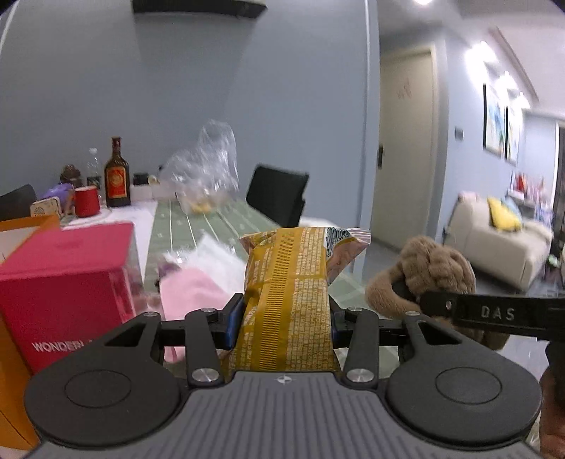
1. For this photo, is the point at (56,261) or the pink cloth located at (191,293) closer to the camera?
The point at (56,261)
2. The yellow snack packet located at (286,282) and the red cup located at (87,201): which of them is farther from the lens?
The red cup
3. Which has the lower depth value, the point at (135,156) or the red box located at (64,290)?
The red box located at (64,290)
